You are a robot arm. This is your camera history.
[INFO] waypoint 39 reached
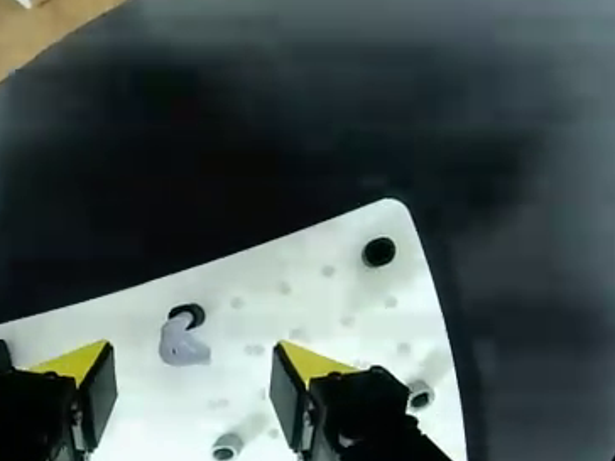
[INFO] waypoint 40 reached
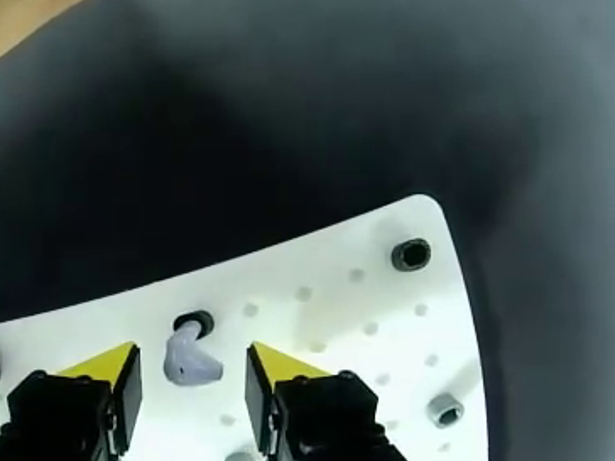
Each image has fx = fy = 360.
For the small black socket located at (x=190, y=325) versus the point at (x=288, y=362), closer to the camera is the point at (x=288, y=362).
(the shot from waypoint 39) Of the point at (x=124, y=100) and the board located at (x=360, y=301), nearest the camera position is the board located at (x=360, y=301).
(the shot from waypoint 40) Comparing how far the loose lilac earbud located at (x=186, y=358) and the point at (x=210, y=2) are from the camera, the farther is the point at (x=210, y=2).
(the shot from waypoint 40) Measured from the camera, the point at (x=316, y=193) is 5.6 inches away.
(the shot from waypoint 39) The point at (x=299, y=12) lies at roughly 7.0 inches from the camera.
